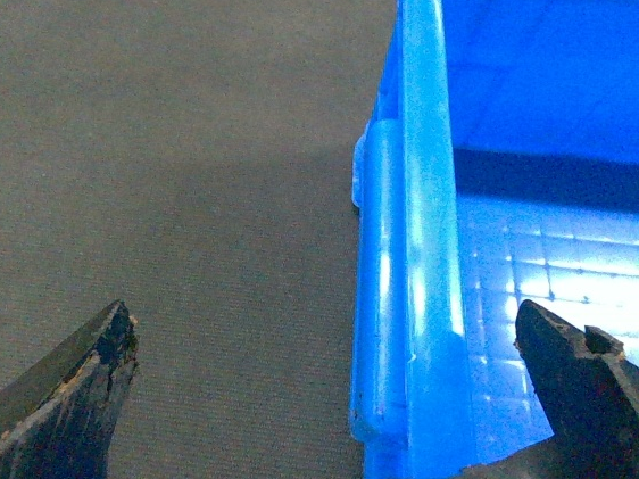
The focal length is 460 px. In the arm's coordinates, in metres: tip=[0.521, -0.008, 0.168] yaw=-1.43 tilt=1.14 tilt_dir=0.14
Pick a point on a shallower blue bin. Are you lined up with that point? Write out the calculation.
Shallower blue bin: at (531, 74)
Going straight down, the gripper lands at: (306, 442)
Offset right in the image ≈ 0.135 m
Offset up in the image ≈ 0.178 m
Image right, in the arm's axes = (cos(yaw), sin(yaw)) = (cos(-1.43), sin(-1.43)) = (0.140, -0.990)
Image up, in the arm's axes = (-sin(yaw), cos(yaw)) = (0.990, 0.140)
Move = offset right * image right + offset up * image up = 0.135 * (0.140, -0.990) + 0.178 * (0.990, 0.140) = (0.195, -0.109) m
Goal = tip + move = (0.521, -0.008) + (0.195, -0.109) = (0.716, -0.117) m
Distance to move = sqrt(0.195^2 + (-0.109)^2) = 0.223 m
Lined up (within 0.02 m)? 0.223 >= 0.02, so no
